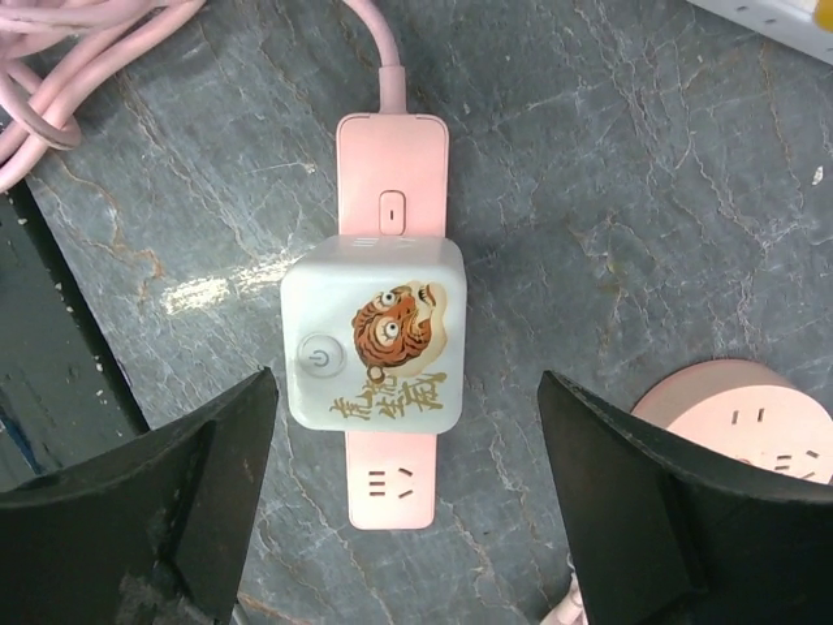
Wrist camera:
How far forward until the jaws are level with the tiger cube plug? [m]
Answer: Approx. 0.021 metres.
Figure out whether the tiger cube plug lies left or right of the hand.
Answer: Left.
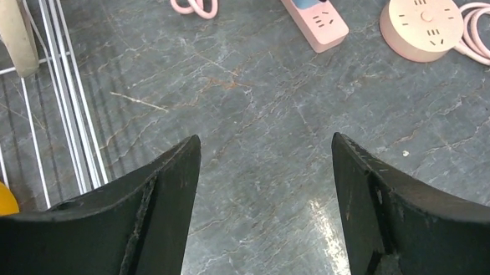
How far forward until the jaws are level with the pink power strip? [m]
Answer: Approx. 0.241 metres.
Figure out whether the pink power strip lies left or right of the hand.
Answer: Right.
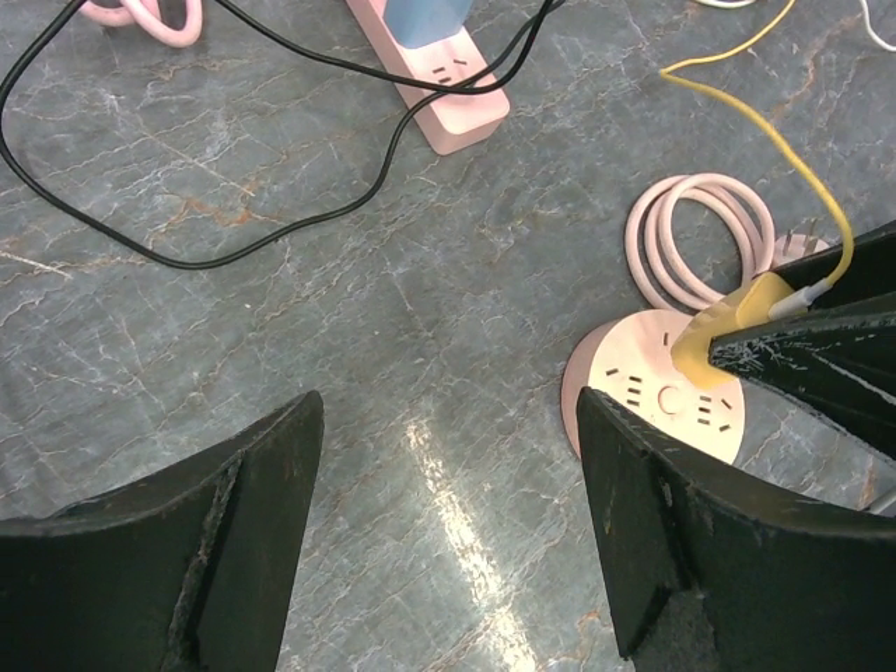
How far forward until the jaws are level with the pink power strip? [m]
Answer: Approx. 0.189 metres.
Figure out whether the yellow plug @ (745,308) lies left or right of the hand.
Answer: Right.
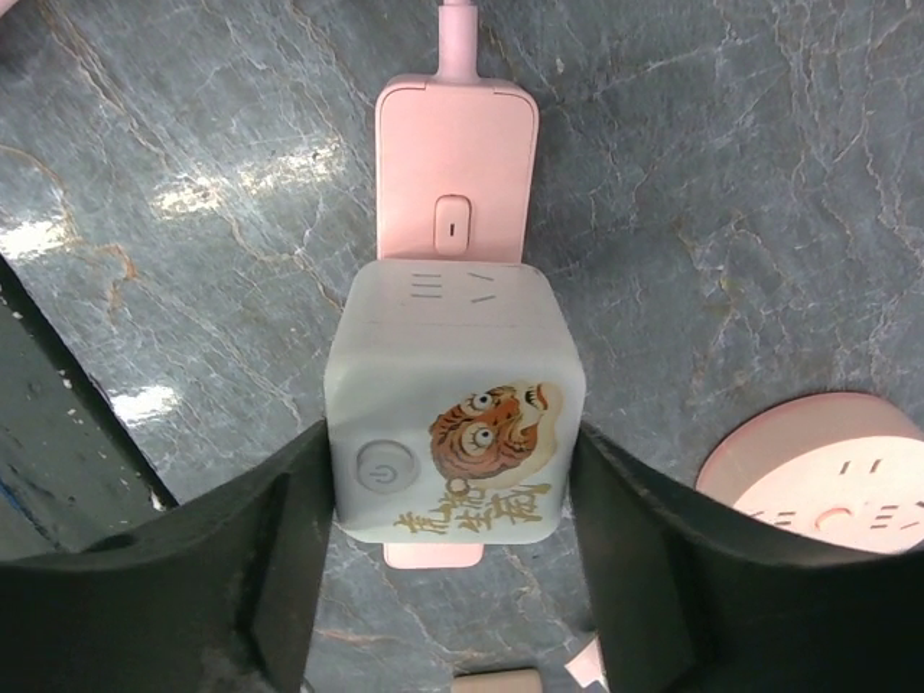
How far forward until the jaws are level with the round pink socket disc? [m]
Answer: Approx. 0.028 metres.
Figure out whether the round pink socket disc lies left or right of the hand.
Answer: Right.
